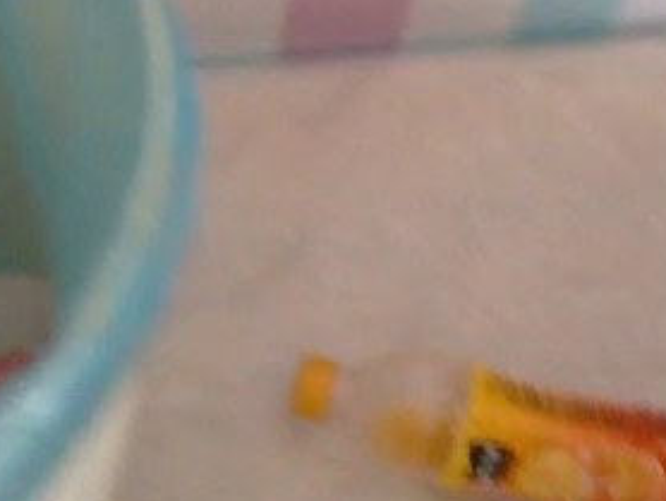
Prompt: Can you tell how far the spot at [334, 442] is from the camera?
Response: Maybe 48.9 centimeters.

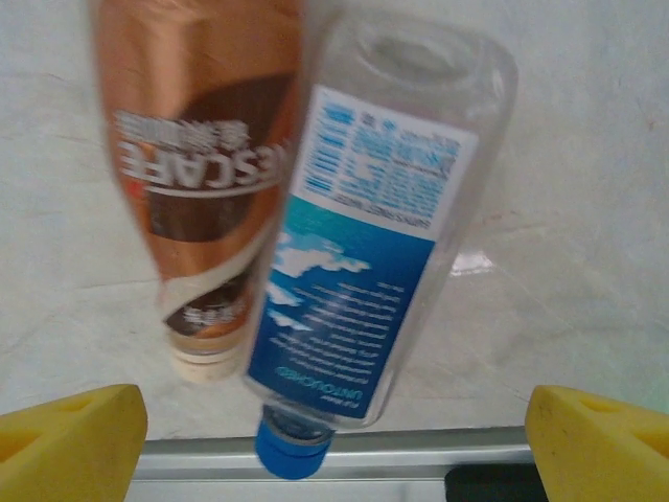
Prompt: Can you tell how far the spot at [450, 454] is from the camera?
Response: Maybe 19.2 centimeters.

